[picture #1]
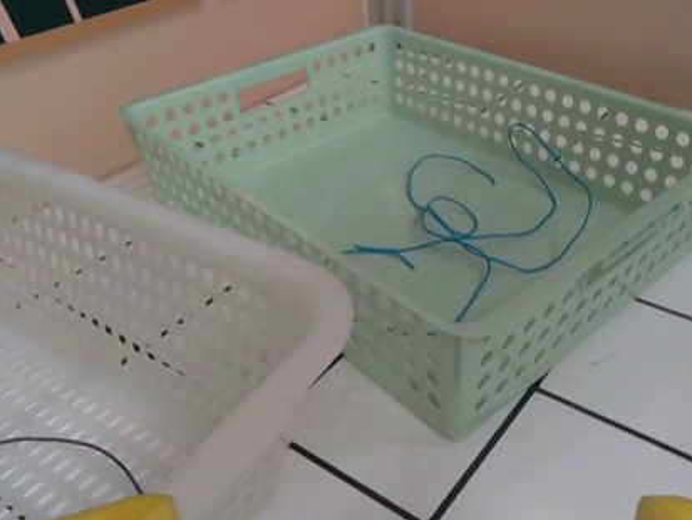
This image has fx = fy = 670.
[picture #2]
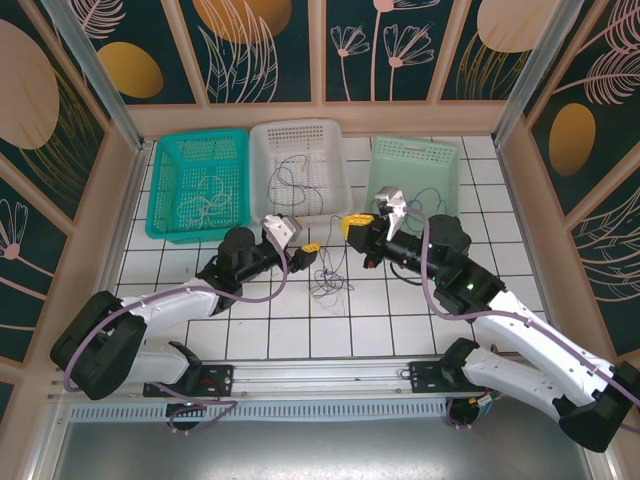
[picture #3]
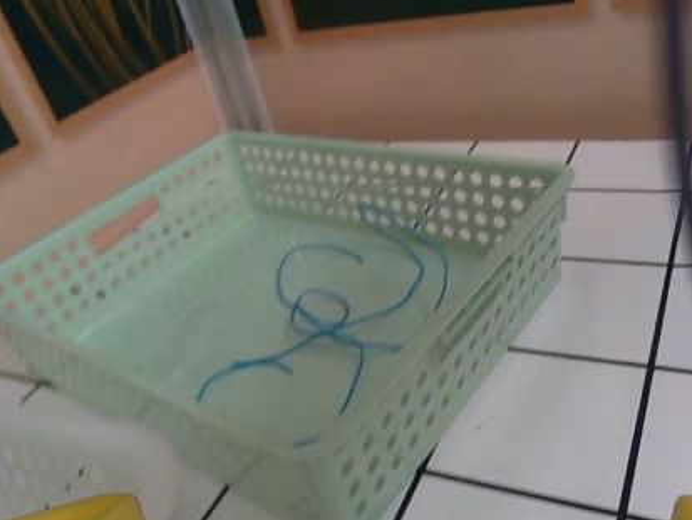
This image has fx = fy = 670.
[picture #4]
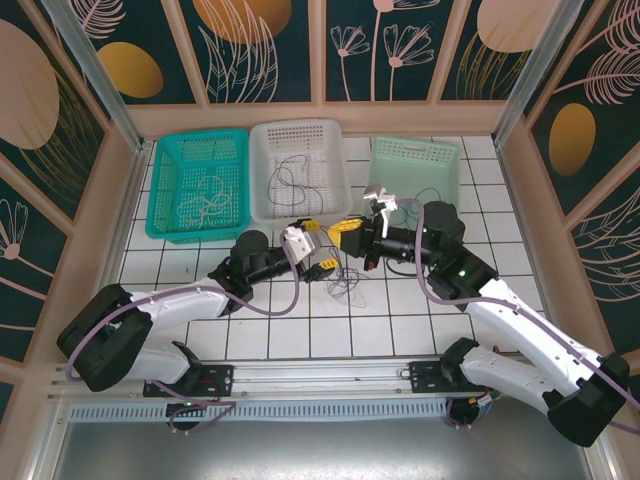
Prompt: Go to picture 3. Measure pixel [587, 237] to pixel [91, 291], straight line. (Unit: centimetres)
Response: approx. 37.6 cm

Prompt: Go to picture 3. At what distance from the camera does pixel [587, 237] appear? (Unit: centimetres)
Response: approx. 47.5 cm

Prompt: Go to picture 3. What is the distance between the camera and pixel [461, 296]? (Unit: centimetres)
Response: approx. 31.6 cm

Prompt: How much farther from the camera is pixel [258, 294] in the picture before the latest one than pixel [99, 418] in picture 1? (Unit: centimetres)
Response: 17.1 cm

